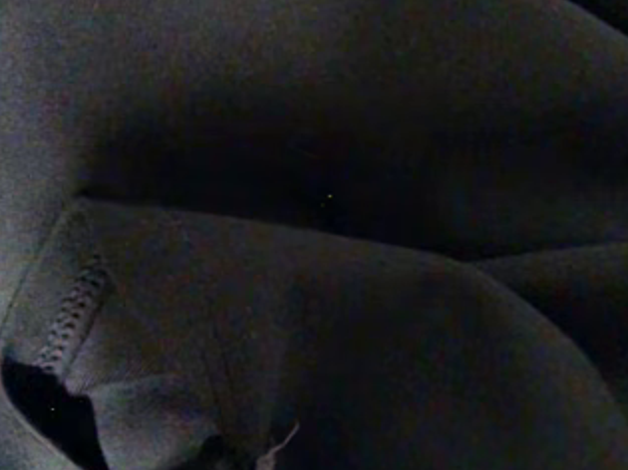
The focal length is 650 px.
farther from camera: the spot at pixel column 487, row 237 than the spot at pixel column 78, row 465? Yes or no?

Yes.

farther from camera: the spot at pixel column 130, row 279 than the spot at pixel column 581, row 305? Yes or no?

No.

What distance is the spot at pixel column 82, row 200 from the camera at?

Its depth is about 10.2 cm.

